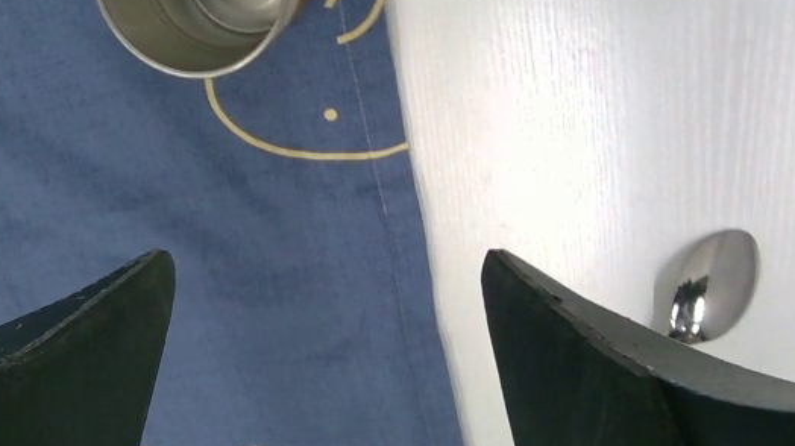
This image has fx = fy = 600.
(1) how far do the fingers have to go forward to get to the spoon
Use a full sentence.
Solution: In the pointing direction, the distance still to close between the jaws and the spoon is 8.4 cm.
(2) Compute the lateral displacement of the spoon from the center of the fingertips. Use a full sentence.
Solution: Compared with the fingertips, the spoon sits off to the side by 20.9 cm to the right.
